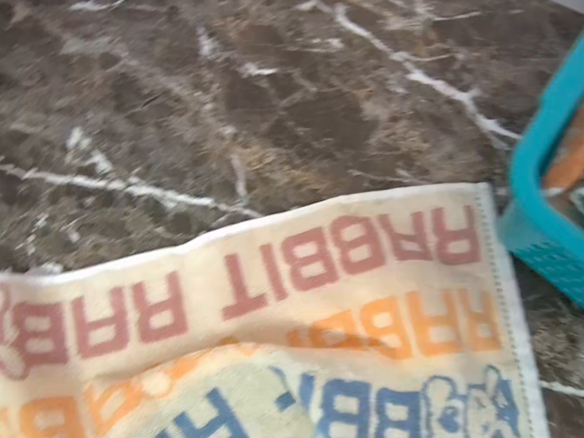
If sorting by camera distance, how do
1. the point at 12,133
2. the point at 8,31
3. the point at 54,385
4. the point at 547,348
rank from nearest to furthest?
the point at 54,385
the point at 547,348
the point at 12,133
the point at 8,31

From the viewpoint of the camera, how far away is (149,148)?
0.345 meters

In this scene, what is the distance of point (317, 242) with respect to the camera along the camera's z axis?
324 mm

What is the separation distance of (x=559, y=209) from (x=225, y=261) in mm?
257

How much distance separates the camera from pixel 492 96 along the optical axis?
36.3cm

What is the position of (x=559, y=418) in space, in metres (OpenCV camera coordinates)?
(0.189, 0.133, 0.290)

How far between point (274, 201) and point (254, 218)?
2.0 cm

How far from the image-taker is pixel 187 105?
356mm

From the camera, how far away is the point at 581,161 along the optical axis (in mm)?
310

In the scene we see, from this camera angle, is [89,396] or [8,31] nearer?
[89,396]

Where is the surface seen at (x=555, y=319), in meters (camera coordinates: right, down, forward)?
(0.196, 0.071, 0.310)

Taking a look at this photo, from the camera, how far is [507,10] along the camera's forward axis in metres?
0.388

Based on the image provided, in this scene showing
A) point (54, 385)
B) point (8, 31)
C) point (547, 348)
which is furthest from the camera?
point (8, 31)

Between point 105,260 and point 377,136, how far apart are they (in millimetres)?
226

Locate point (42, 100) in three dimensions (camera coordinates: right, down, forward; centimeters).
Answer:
(-19.5, -8.5, 35.5)

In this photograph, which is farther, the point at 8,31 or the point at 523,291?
the point at 8,31

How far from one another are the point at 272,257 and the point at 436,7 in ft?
0.830

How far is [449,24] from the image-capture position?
38.3 cm

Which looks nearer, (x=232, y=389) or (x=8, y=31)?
(x=232, y=389)

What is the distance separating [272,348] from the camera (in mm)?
295

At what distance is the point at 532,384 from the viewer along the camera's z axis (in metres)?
0.296

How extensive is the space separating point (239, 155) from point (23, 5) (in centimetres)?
21.8
